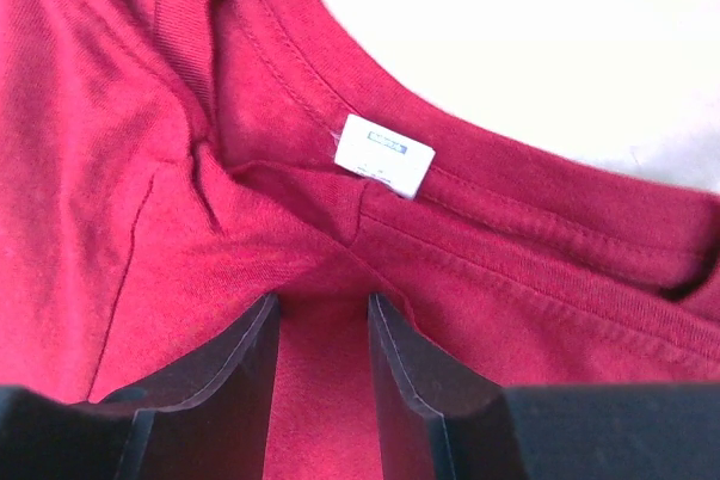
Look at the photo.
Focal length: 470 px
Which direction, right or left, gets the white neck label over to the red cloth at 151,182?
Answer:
left
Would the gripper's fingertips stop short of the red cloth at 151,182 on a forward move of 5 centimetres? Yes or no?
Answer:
No
